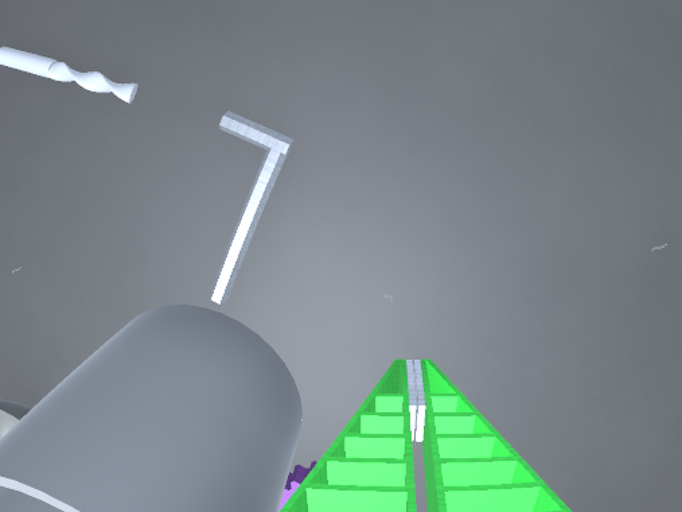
**Question:** If I drew a straight line from the hex key at pixel x=254, y=197 to the point at x=272, y=224, how long would it be (centimeters)?
**Answer:** roughly 1.2 centimeters

**Question:** Estimate the true distance between the mug at pixel x=139, y=465 and the point at x=501, y=398. Give it in centimeters.
**Answer:** roughly 12.3 centimeters

**Question:** Of the mug at pixel x=139, y=465 and the hex key at pixel x=254, y=197, which one is farther from the camera?
**Answer:** the hex key

**Question:** Tell me if the point at x=240, y=270 is farther away than the point at x=197, y=35.
**Answer:** yes

**Question:** camera to the point at x=272, y=224 distance pls
Give it in centimeters.
**Answer:** roughly 14.9 centimeters

**Question:** What's the depth to the point at x=363, y=301 (centimeters)?
**Answer:** roughly 15.3 centimeters

**Question:** How far does the camera sit from the point at x=501, y=398 (centimeters)?
**Answer:** roughly 15.8 centimeters

**Question:** how far between the point at x=511, y=218 and the point at x=197, y=35
Give it in centimeters.
**Answer:** roughly 11.4 centimeters

